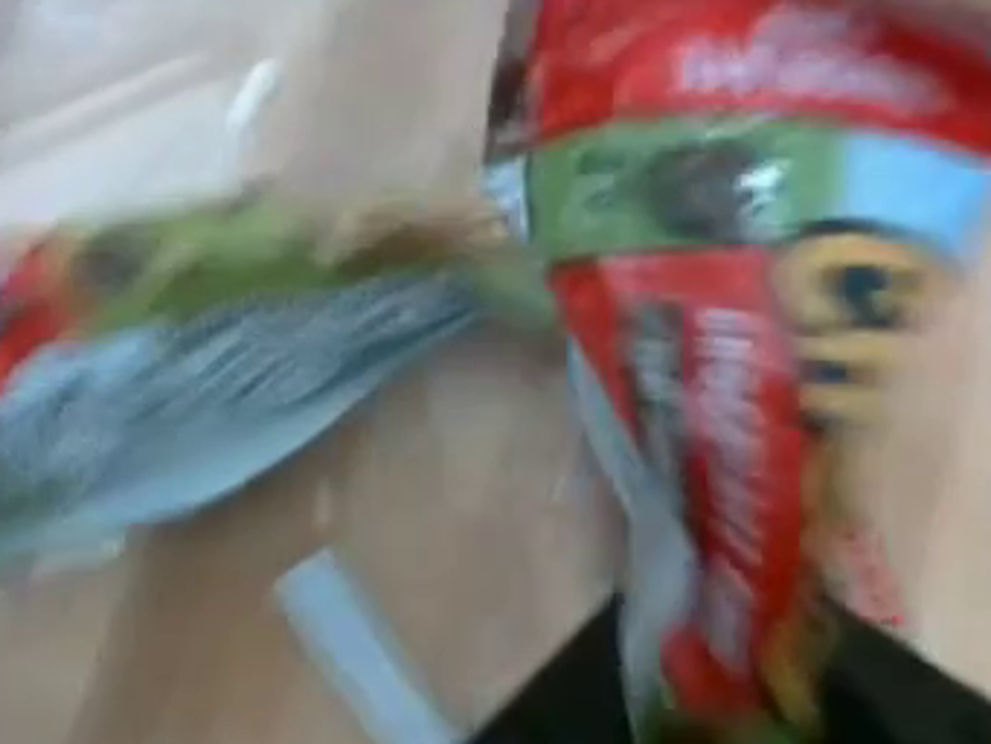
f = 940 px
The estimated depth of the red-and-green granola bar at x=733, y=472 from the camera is 2.9 inches.
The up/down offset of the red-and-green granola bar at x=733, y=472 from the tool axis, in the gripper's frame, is 1.1 inches up.
